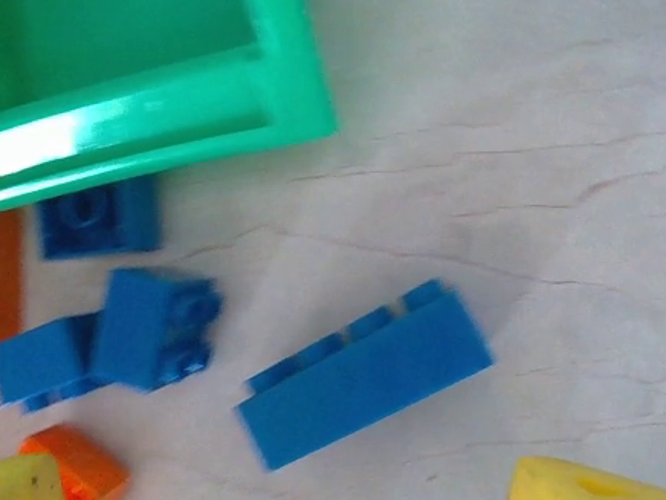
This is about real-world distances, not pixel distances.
The Euclidean distance from the spot at pixel (x=199, y=373) to the spot at pixel (x=335, y=402) measures 6.0 cm.
Of the spot at pixel (x=425, y=196) and the spot at pixel (x=335, y=402), nearest the camera position is the spot at pixel (x=335, y=402).
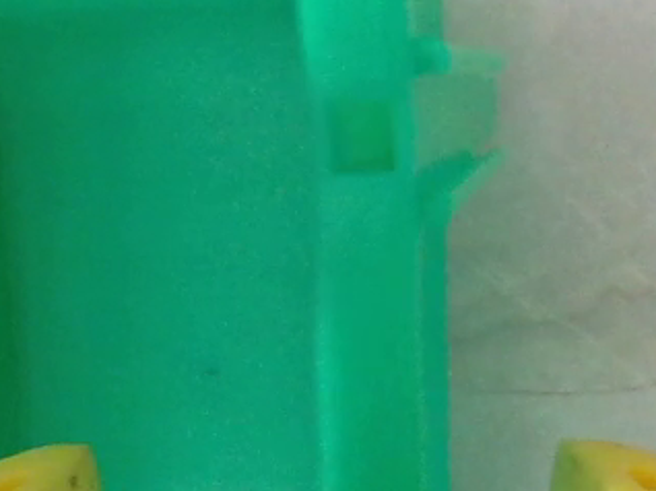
The Euclidean distance from the spot at pixel (x=21, y=446) to the spot at pixel (x=411, y=141) measures 14.3 cm.
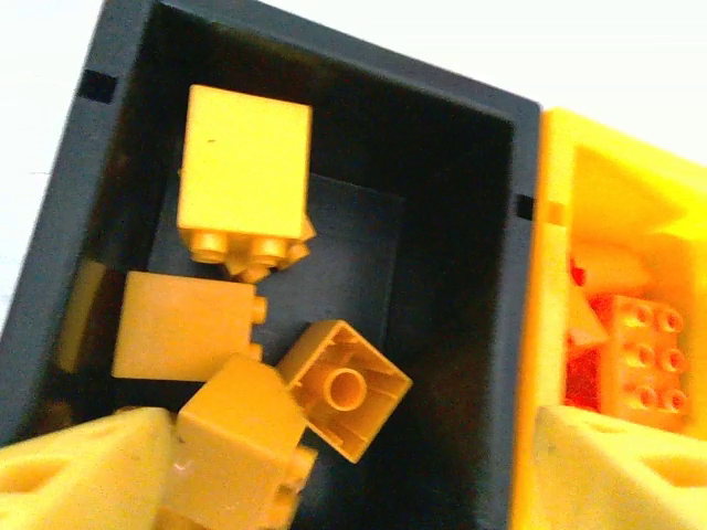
The Euclidean distance from the spot at pixel (x=179, y=218) to the spot at pixel (x=344, y=146) measures 7.1 cm.
